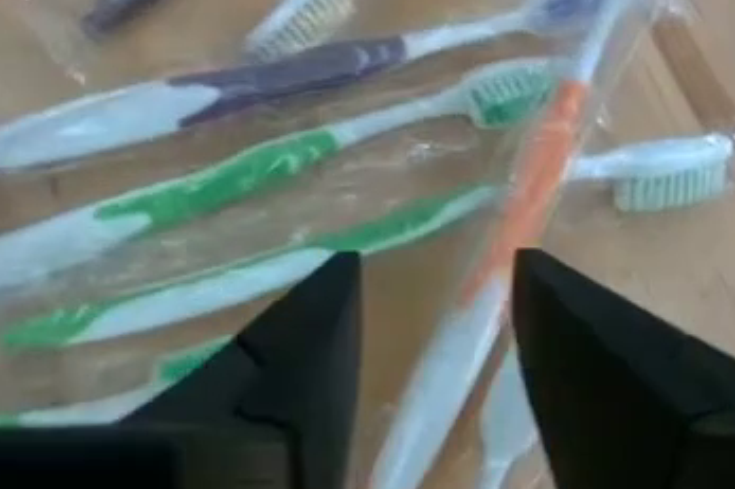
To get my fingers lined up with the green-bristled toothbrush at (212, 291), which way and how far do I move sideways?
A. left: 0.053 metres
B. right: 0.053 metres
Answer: A
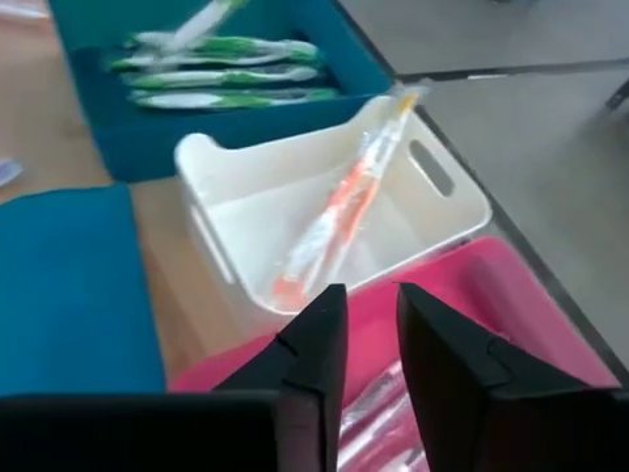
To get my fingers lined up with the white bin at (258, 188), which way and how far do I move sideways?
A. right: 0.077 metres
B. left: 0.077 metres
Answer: B
